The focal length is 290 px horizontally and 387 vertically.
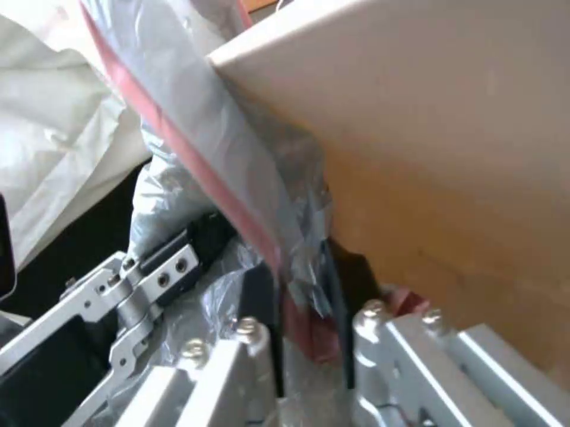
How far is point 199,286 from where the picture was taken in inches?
5.90

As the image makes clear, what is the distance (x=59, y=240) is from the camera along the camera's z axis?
1.417 feet

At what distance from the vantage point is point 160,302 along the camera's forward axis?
5.82 inches

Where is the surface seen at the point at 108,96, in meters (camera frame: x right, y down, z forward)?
(-0.259, -0.132, 0.419)

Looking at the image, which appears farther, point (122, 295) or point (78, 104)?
point (78, 104)

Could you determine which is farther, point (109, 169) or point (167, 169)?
point (109, 169)

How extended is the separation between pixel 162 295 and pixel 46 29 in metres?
0.365

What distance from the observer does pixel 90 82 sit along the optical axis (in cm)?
40.0

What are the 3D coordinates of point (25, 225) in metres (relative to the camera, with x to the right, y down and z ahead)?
(-0.356, 0.009, 0.391)

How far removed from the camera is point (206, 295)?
149 mm

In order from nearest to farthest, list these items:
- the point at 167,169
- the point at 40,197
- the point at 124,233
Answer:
1. the point at 167,169
2. the point at 40,197
3. the point at 124,233

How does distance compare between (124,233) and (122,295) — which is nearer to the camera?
(122,295)

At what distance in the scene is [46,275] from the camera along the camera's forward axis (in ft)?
1.400

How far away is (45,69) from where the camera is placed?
363mm

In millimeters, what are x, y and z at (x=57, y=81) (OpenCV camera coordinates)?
(-299, -133, 376)

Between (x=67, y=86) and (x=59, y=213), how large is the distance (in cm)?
13.6

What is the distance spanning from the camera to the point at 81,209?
44.7 centimetres

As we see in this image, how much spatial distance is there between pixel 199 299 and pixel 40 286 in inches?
16.61

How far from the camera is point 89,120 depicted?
1.366ft

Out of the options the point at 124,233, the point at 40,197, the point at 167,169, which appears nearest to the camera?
the point at 167,169

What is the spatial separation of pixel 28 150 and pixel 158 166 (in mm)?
368

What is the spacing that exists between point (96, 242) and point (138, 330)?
0.419 meters

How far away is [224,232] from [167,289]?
3.5 centimetres
